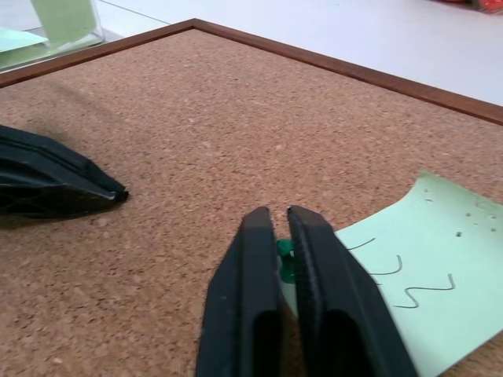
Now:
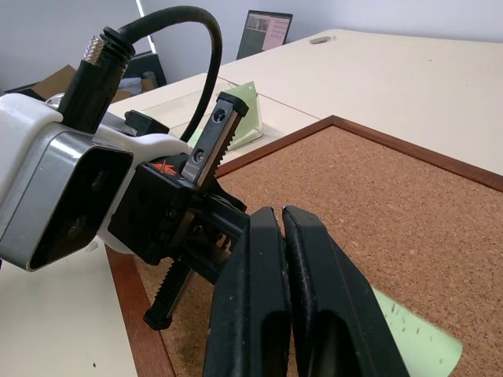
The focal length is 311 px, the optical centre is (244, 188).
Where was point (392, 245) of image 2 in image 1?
[255, 142]
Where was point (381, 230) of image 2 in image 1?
[242, 127]
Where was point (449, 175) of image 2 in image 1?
[322, 71]
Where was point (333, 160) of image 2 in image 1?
[189, 60]
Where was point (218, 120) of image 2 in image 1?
moved
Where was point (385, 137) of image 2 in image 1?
[253, 37]
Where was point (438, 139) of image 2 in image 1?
[311, 47]
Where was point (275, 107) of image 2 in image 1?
[127, 16]
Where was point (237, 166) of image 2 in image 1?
[53, 68]
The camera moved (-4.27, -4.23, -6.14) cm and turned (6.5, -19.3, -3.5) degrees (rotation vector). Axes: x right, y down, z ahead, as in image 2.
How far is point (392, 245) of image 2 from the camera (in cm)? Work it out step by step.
In image 1: (255, 142)
Lens distortion: small
Corrected for the turn = (255, 142) rotated by (-6.5, 19.3, 3.5) degrees = (367, 180)
Disparity in y = 180 - 245 = -65 px
Pixels from centre = 180 - 188 = -8 px
Depth = (focal length * move down - pixels from centre * move ahead) / disparity = (311 * (-4.23) - (-8) * (-6.14)) / (-65) = (-1315.53 - 49.12) / (-65) = -1364.65 / (-65) = 21.0 cm
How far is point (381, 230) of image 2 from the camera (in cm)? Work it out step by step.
In image 1: (242, 127)
Lens distortion: small
Corrected for the turn = (242, 127) rotated by (-6.5, 19.3, 3.5) degrees = (353, 164)
Disparity in y = 164 - 230 = -66 px
Pixels from centre = 164 - 188 = -24 px
Depth = (focal length * move down - pixels from centre * move ahead) / disparity = (311 * (-4.23) - (-24) * (-6.14)) / (-66) = (-1315.53 - 147.36) / (-66) = -1462.89 / (-66) = 22.2 cm
